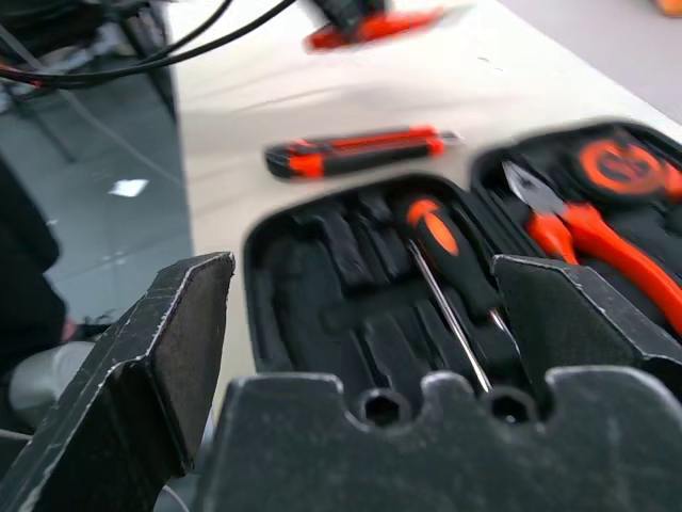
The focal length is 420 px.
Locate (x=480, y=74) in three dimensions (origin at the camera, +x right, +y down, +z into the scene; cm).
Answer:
(13.5, -16.9, 39.4)

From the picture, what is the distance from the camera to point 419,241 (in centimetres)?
24.8

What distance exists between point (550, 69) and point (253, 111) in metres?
0.279

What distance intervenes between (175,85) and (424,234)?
334 mm

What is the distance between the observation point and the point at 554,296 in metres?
0.076

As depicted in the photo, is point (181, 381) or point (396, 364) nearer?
point (181, 381)

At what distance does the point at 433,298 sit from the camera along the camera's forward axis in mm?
229

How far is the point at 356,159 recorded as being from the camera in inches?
12.35

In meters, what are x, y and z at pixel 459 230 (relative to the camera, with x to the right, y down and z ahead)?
(0.072, -0.014, 0.246)

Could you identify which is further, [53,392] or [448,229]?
[53,392]

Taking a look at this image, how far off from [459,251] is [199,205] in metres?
0.194

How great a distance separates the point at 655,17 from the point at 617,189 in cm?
32.4

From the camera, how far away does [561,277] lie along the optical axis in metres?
0.075

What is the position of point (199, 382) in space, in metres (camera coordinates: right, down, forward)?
(-0.024, 0.022, 0.073)

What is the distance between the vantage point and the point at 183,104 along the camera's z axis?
417 mm

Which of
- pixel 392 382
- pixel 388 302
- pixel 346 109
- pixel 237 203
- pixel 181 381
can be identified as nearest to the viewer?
pixel 181 381

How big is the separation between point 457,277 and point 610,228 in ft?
0.296

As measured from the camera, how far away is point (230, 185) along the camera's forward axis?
12.91 inches

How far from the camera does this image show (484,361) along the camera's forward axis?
19.9cm

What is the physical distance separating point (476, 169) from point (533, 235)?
0.060m

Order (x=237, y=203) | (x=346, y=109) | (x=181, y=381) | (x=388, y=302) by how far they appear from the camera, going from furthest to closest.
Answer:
(x=346, y=109) > (x=237, y=203) > (x=388, y=302) > (x=181, y=381)

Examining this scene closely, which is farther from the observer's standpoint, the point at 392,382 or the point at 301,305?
the point at 301,305

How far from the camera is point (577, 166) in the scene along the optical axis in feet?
0.866
